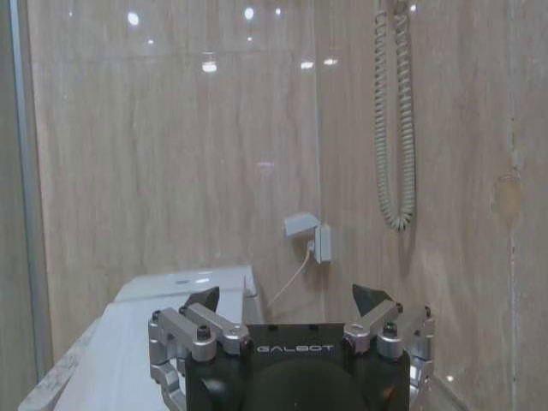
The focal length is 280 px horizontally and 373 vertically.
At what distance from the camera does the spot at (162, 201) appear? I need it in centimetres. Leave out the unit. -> 107.1
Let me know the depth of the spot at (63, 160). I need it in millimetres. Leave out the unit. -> 1042
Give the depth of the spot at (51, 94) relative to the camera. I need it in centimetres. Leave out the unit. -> 103.7
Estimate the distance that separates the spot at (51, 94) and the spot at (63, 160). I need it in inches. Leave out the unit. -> 7.6
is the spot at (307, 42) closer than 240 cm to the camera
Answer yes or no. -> yes
